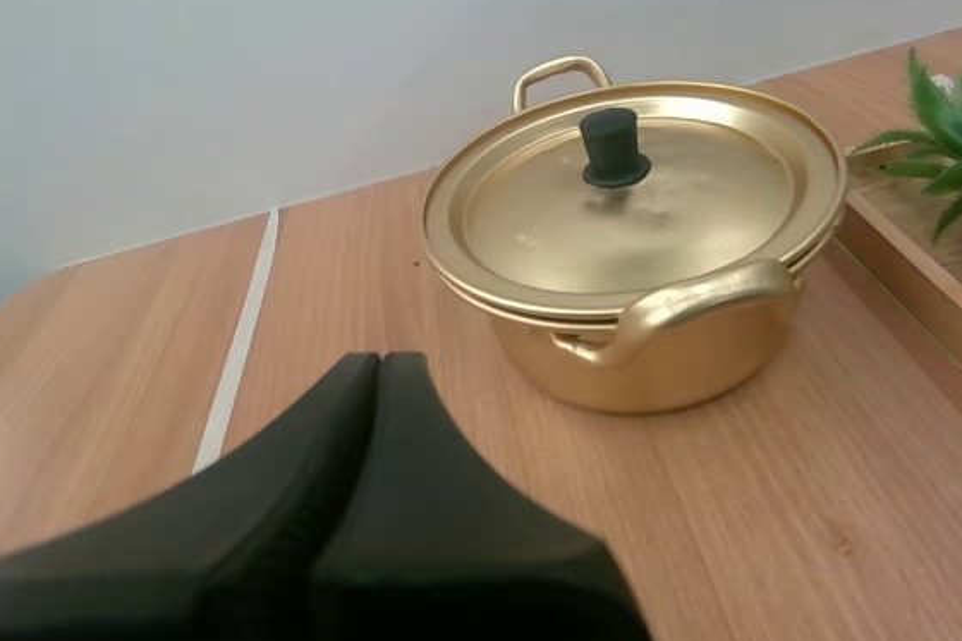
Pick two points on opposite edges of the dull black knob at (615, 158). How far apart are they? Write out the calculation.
Actual size ~ 3.2 cm
Opposite edges: (612, 108), (617, 189)
Apparent size = sqrt((617 - 612)**2 + (189 - 108)**2) = 81 px
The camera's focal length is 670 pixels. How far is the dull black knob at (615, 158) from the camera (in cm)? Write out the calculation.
Depth = focal length * actual size / apparent size = 670 * 3.2 / 81 = 26.5 cm
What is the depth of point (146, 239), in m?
0.508
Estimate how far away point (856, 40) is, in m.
0.464
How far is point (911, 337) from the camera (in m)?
0.265
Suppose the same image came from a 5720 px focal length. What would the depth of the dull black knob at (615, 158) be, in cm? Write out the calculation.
Depth = focal length * actual size / apparent size = 5720 * 3.2 / 81 = 226.0 cm
